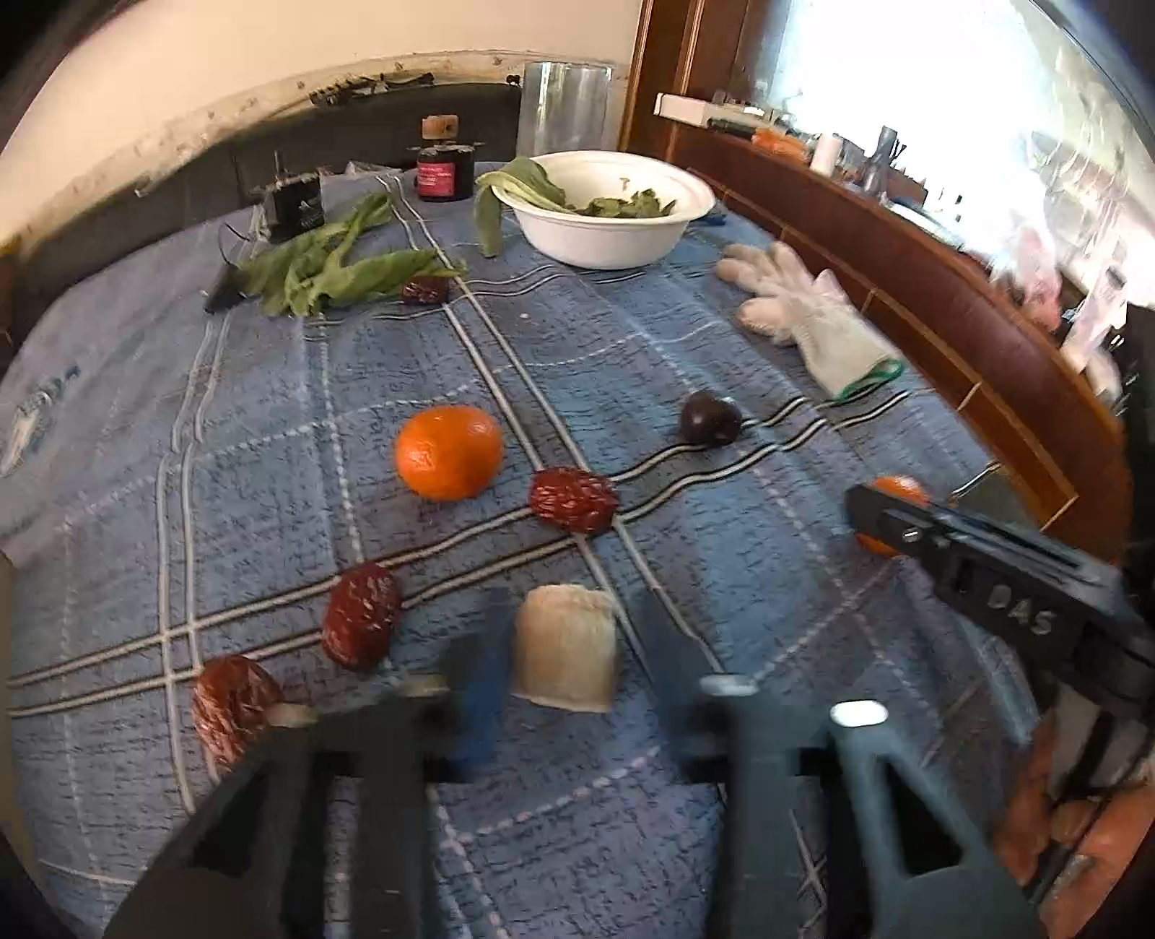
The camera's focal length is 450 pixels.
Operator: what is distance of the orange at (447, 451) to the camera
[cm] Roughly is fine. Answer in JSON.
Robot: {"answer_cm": 13}
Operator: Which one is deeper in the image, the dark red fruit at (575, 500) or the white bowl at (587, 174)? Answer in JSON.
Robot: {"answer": "white bowl"}
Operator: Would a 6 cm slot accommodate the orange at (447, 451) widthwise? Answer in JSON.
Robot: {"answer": true}
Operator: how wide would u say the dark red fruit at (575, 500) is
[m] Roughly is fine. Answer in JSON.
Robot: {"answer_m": 0.02}
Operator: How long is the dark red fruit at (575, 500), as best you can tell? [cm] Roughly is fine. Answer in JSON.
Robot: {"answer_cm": 3}
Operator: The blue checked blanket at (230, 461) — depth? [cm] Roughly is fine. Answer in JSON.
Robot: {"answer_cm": 14}
